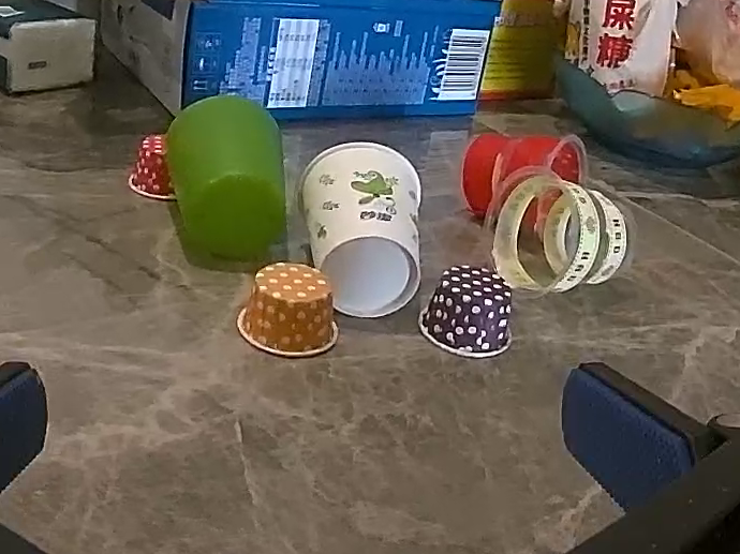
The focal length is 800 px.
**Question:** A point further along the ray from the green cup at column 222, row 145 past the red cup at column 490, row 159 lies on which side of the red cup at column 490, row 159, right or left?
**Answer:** Right

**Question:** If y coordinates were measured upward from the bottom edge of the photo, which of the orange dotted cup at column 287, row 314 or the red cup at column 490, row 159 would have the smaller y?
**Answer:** The orange dotted cup

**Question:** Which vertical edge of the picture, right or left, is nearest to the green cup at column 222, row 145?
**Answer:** Left

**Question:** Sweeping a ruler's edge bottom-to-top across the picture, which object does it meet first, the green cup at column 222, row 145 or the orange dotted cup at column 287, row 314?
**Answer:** The orange dotted cup

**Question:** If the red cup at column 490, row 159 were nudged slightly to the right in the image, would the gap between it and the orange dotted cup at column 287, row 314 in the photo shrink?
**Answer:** No

